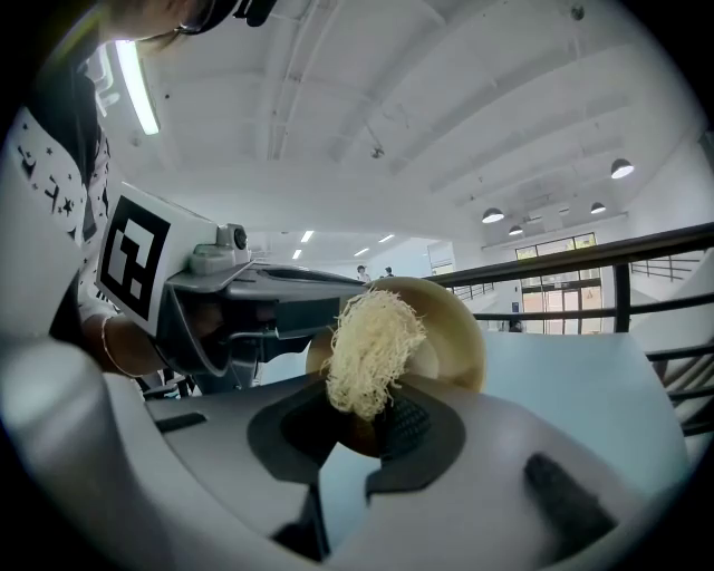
From where this photo was taken, how far away is pixel [357, 192] (metres)?

3.2

Could you estimate how far pixel [314, 222] is from the camera (metres)?

2.9

Pixel [331, 158]: less than 6 metres from camera? (yes/no)

Yes

Looking from the camera, how much further away is pixel [293, 137] than pixel [336, 310] (metres)?

1.9

Where along the depth axis is pixel [311, 166], counting from the camera (metres)?

2.7

